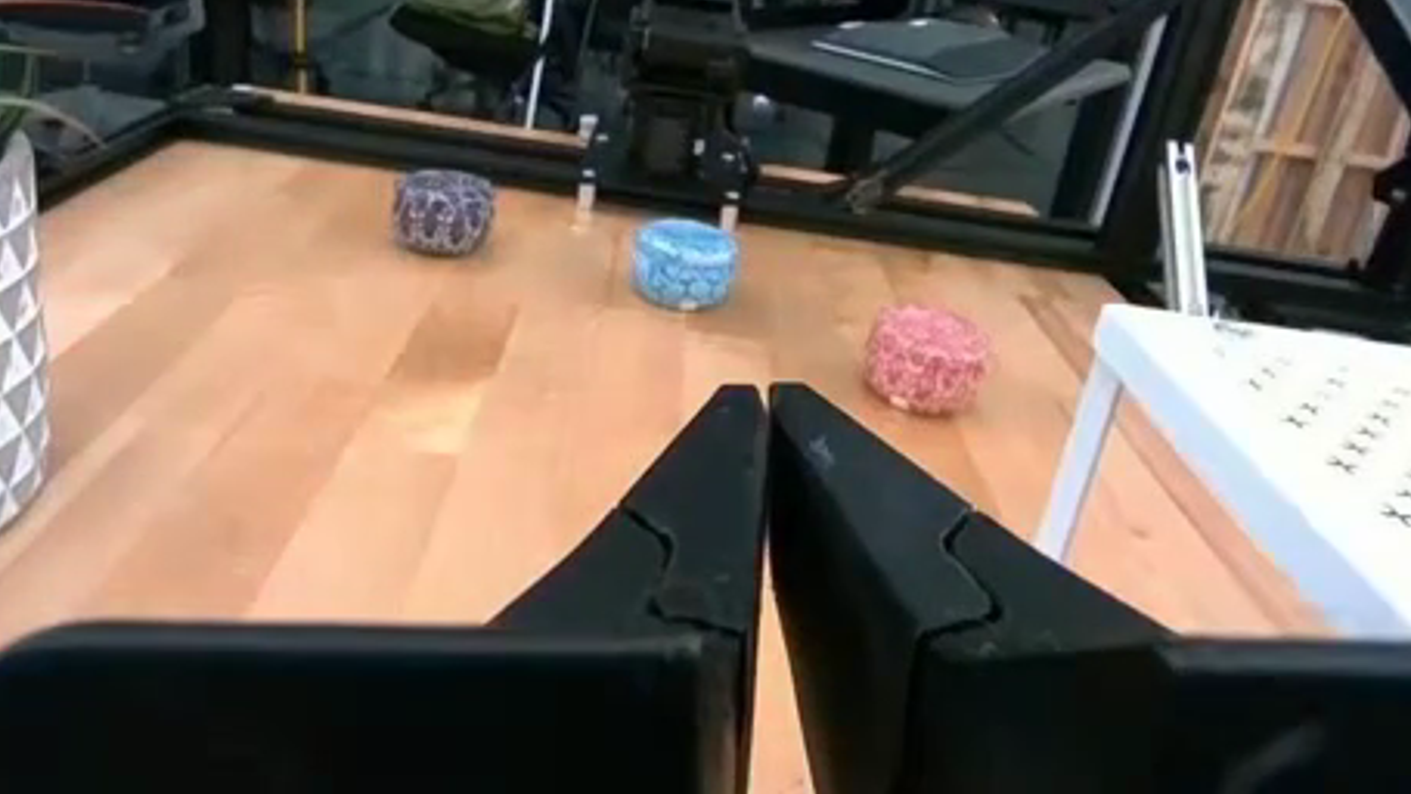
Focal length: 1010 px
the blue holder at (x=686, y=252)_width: 6.1 cm.
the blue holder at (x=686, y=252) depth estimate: 59.4 cm.
